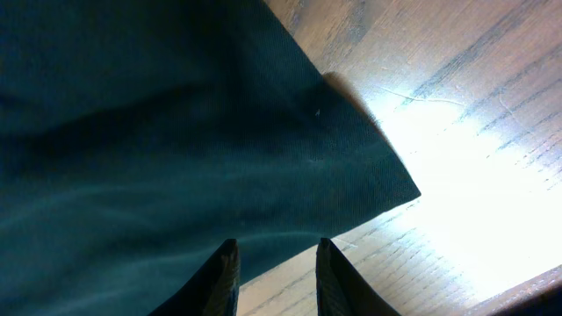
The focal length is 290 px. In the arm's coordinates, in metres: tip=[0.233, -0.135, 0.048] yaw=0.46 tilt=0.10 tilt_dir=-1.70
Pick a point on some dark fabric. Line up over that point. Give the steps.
Dark fabric: at (186, 144)
Where the gripper would land: (285, 170)
Gap right in the picture ~ -0.049 m
Gap up in the picture ~ 0.013 m
Picture right, in the arm's axes = (cos(yaw), sin(yaw)) = (cos(0.46), sin(0.46)) = (0.896, 0.444)
Picture up, in the arm's axes = (-sin(yaw), cos(yaw)) = (-0.444, 0.896)
Move = gap right * picture right + gap up * picture up = -0.049 * (0.896, 0.444) + 0.013 * (-0.444, 0.896) = (-0.050, -0.010) m
Target = tip + move = (0.233, -0.135) + (-0.050, -0.010) = (0.183, -0.145) m
Length of the move = sqrt((-0.050)**2 + (-0.010)**2) = 0.051 m
Lined up to begin with (within 0.02 m)? 0.051 >= 0.02, so no
